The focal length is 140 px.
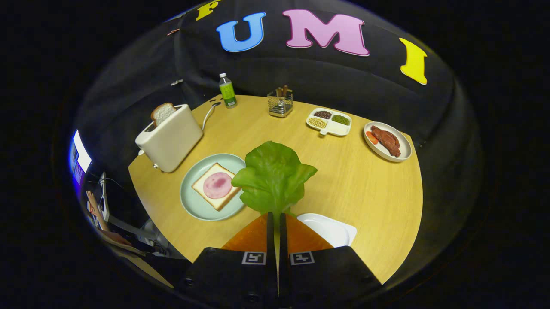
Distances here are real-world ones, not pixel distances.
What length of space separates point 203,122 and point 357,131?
2.124 feet

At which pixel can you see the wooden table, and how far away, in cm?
(365,189), 30.0 cm

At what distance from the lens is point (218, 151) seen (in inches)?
17.36

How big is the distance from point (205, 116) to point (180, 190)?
0.514m

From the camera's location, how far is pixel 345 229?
0.228 m

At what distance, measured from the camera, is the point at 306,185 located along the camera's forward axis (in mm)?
330

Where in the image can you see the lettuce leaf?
(273, 178)

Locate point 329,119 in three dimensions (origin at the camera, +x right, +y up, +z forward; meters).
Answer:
(0.187, 0.172, 0.482)

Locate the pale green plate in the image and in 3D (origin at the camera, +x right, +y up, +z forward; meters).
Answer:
(193, 201), at (-0.215, -0.121, 0.294)

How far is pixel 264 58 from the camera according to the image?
518mm

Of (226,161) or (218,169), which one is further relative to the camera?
(226,161)

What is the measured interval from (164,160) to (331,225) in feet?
1.618

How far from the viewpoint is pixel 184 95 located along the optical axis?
871 millimetres

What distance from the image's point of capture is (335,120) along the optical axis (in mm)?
480

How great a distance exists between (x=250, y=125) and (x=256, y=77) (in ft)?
1.242

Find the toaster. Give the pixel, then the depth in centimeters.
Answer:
(169, 137), 33.1 centimeters

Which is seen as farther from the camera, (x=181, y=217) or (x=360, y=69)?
(x=360, y=69)

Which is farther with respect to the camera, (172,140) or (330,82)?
(330,82)

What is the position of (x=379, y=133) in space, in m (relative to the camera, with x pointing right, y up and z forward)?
(0.356, 0.110, 0.401)

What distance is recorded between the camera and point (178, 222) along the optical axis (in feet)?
0.872

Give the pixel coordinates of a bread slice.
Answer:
[162, 113]

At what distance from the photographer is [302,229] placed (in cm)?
10.6

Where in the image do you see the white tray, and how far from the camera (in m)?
(331,230), 0.232 m
